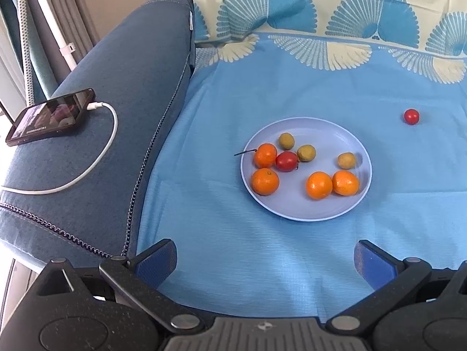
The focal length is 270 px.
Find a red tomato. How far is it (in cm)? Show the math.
Pixel: (286, 161)
Edge pixels: (275, 161), (297, 161)
Size in pixels = 297 - 275 = 22 px
True size: about 3.3 cm
Distance from the camera = focal length * true size / size in pixels = 270 * 3.3 / 22 = 40.5 cm
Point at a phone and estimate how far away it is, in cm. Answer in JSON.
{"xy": [61, 115], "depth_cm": 27.5}
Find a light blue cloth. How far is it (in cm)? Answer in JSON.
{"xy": [439, 201], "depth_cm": 37.1}
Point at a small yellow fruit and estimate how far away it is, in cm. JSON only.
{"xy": [347, 161], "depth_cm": 40.5}
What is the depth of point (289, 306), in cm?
29.8
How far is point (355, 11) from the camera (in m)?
0.582
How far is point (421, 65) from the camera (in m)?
0.582
